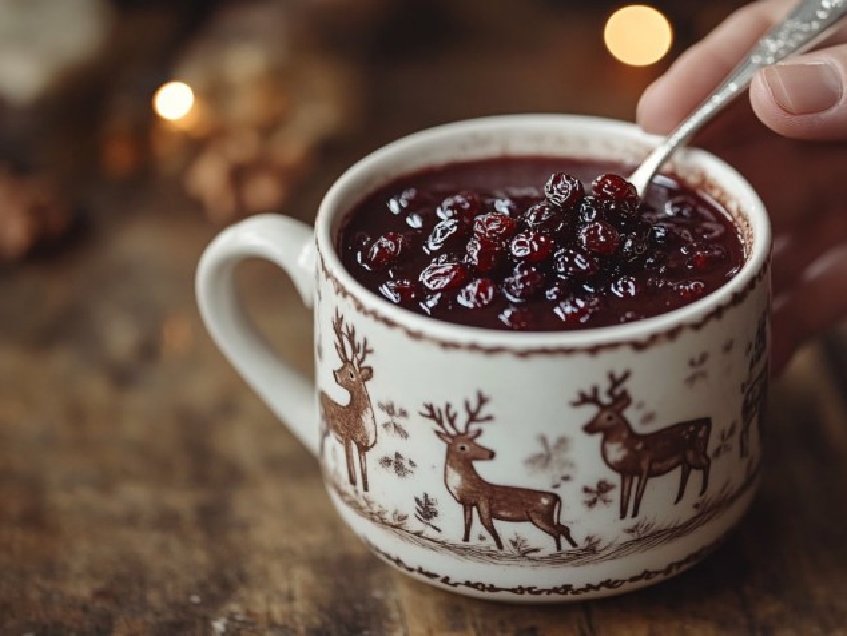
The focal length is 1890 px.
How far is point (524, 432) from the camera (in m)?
0.36
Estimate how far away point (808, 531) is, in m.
0.43
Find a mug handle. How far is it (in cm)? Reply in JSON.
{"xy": [237, 324], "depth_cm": 41.6}
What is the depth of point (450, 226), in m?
0.39
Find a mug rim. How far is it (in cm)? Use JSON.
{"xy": [543, 338], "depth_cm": 34.8}
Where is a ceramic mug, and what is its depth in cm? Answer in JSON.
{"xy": [517, 400], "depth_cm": 35.3}
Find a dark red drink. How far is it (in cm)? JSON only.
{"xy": [537, 246], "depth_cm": 37.5}
